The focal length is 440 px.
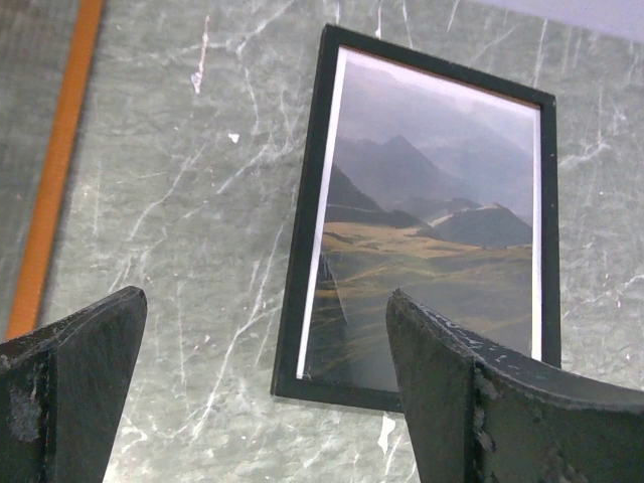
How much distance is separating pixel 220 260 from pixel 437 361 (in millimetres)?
371

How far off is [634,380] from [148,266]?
24.11 inches

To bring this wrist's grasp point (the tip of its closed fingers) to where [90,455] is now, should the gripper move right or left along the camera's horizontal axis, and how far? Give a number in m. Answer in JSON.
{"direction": "left", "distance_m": 0.037}

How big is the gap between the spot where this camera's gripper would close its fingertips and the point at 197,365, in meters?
0.307

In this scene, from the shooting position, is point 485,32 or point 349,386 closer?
point 349,386

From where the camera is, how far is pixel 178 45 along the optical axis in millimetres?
487

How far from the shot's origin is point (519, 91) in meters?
0.624

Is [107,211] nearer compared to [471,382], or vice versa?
[471,382]

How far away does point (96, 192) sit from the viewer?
42.2cm

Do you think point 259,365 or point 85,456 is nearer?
point 85,456

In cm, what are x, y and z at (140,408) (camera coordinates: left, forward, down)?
(17.1, 39.3, 15.7)

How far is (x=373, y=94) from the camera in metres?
0.554

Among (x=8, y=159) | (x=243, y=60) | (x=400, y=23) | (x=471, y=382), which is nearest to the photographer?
(x=471, y=382)

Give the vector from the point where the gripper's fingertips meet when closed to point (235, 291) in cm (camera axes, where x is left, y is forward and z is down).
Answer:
(7.0, 29.8, 3.3)

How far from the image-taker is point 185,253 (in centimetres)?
43.8

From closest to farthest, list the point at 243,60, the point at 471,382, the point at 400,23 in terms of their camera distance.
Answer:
1. the point at 471,382
2. the point at 243,60
3. the point at 400,23

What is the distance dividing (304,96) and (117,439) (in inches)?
16.53

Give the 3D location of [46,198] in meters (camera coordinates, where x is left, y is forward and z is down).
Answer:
(0.258, 0.383, -0.040)

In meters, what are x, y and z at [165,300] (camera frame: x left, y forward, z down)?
(0.157, 0.421, 0.059)

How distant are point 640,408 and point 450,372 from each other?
50 millimetres

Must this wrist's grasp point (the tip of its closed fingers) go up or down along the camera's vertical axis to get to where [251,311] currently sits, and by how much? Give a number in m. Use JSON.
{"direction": "down", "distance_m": 0.054}

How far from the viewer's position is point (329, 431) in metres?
0.446

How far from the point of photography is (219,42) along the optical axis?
1.655ft

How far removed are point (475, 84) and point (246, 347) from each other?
1.506 feet

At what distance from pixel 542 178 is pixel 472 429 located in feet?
1.947

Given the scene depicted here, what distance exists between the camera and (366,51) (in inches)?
22.10

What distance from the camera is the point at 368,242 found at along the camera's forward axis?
0.507 m
